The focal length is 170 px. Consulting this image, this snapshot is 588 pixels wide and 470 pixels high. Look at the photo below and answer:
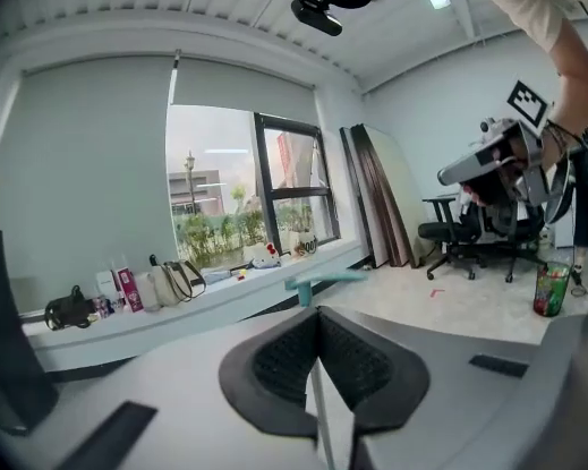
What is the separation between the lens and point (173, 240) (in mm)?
1421

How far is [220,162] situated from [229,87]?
1052mm

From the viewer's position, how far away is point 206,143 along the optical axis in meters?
1.616

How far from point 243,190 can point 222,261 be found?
778 millimetres

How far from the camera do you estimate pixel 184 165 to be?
1.486 metres

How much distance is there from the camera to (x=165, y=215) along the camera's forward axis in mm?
1384

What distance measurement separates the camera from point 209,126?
5.294 feet

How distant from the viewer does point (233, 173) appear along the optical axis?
1796 mm

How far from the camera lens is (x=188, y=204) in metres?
1.522

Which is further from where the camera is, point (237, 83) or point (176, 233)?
point (237, 83)

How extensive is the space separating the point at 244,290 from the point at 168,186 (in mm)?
1165

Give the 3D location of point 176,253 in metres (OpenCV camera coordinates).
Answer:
(-1.066, 0.172, 1.427)

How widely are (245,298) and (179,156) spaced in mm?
1461

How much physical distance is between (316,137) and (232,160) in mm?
1268

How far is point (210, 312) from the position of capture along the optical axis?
1.212m

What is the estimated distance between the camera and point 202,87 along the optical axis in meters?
1.486

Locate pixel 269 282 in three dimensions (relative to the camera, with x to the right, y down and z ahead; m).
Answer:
(-0.225, 0.423, 1.510)

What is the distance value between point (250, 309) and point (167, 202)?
1207 millimetres

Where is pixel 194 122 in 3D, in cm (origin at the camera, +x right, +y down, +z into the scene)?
(-109.4, -115.9, 150.9)
